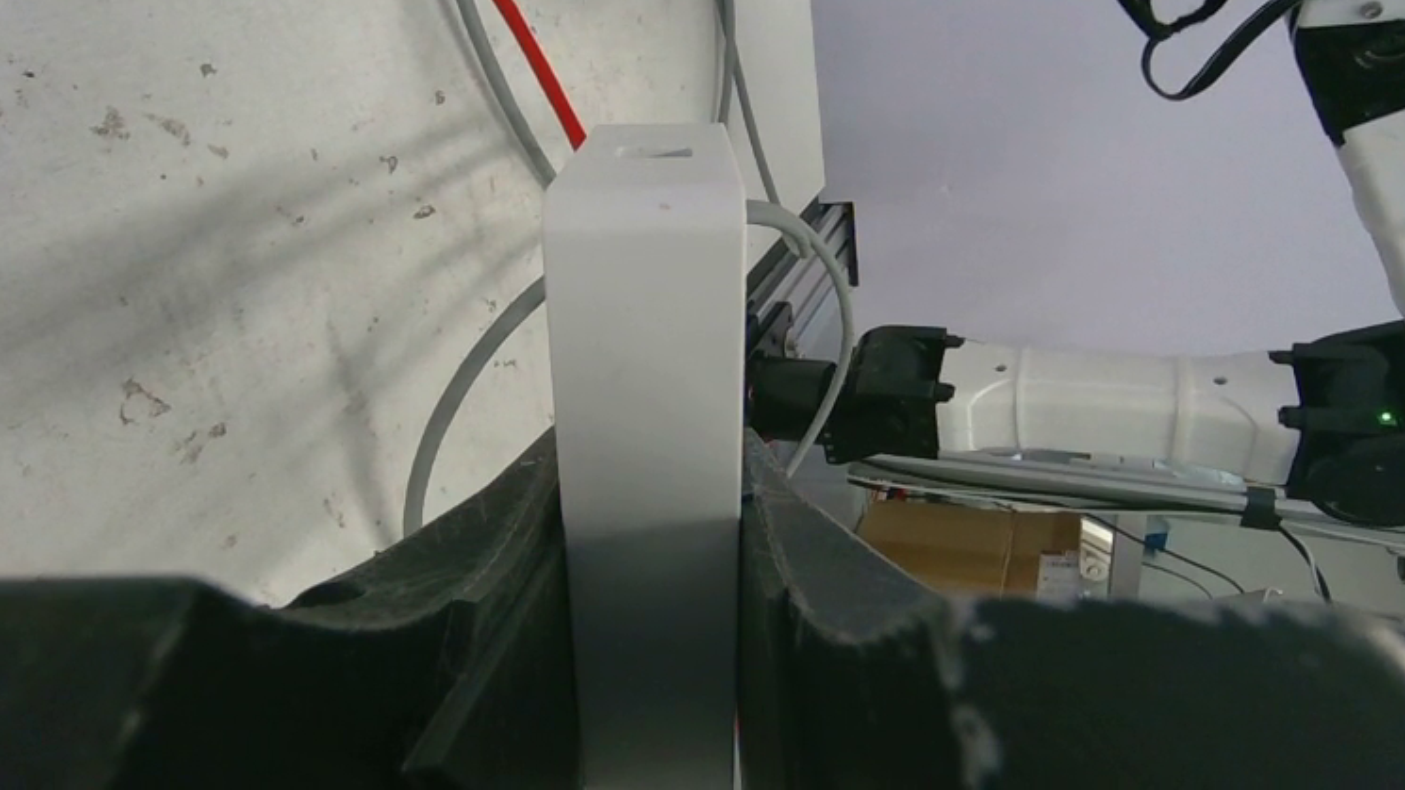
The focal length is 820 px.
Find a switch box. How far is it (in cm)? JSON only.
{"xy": [647, 451], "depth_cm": 9.8}
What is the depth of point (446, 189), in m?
0.32
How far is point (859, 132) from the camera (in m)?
0.79
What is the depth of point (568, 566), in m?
0.10
